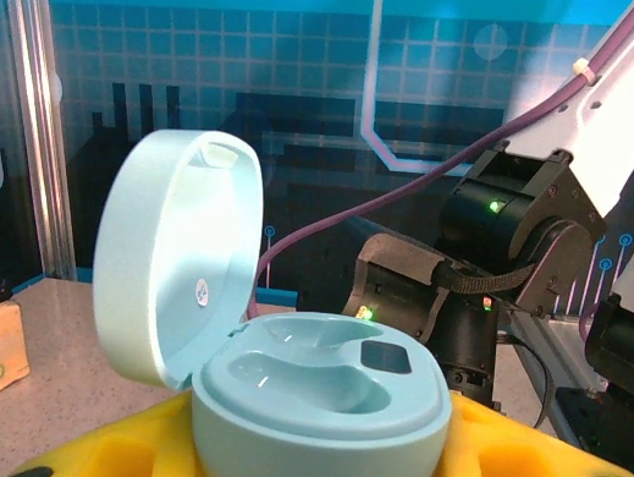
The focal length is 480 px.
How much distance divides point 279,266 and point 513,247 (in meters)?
0.537

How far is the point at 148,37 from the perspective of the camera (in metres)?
0.691

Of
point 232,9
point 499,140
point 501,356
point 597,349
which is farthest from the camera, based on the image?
point 232,9

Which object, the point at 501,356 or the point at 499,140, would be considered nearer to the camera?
the point at 499,140

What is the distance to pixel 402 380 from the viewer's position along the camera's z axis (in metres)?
0.070

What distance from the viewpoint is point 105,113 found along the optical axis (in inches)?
28.83

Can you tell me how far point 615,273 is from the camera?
68.3cm

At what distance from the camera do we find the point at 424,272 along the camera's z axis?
249mm

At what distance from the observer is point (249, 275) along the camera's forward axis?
10.5 centimetres

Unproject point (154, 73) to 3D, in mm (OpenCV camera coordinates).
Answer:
(-240, -243, 705)

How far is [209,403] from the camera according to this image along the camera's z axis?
62 millimetres

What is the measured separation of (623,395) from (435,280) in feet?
0.881

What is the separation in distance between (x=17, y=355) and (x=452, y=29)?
646 mm

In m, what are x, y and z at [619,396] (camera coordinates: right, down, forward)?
(0.259, 0.135, 0.401)

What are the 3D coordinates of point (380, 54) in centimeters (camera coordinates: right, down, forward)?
(8.7, -25.1, 65.4)

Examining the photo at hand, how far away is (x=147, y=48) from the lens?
0.696 m

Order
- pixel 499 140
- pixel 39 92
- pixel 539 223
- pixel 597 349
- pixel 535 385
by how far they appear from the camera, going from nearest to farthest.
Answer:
pixel 539 223 → pixel 499 140 → pixel 597 349 → pixel 535 385 → pixel 39 92

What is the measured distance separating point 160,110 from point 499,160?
56.5cm

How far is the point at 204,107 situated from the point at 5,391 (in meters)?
0.448

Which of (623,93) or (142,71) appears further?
(142,71)

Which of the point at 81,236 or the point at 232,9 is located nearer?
the point at 232,9

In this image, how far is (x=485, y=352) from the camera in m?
0.275

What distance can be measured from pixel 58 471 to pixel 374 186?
0.664m
